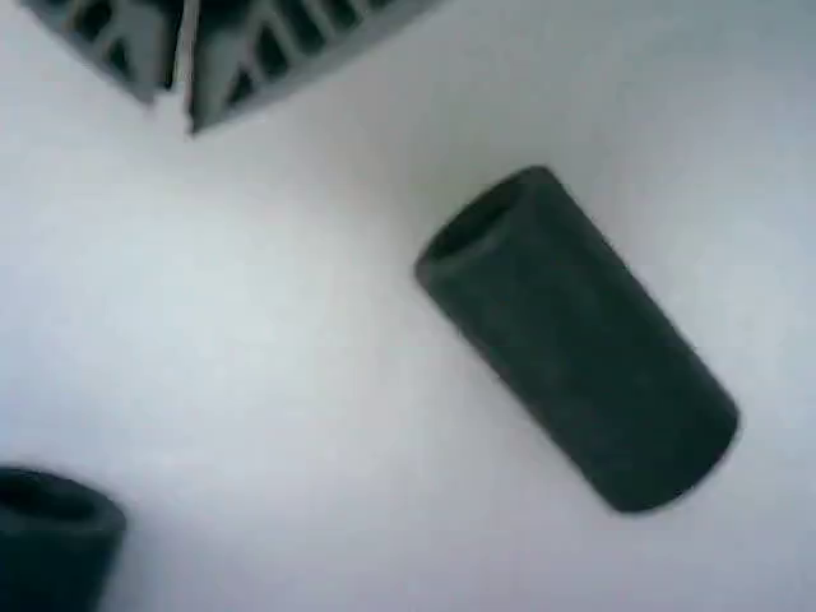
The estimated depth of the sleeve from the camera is sixty-three millimetres.
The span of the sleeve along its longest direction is forty-two millimetres.
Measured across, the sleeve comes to nineteen millimetres.
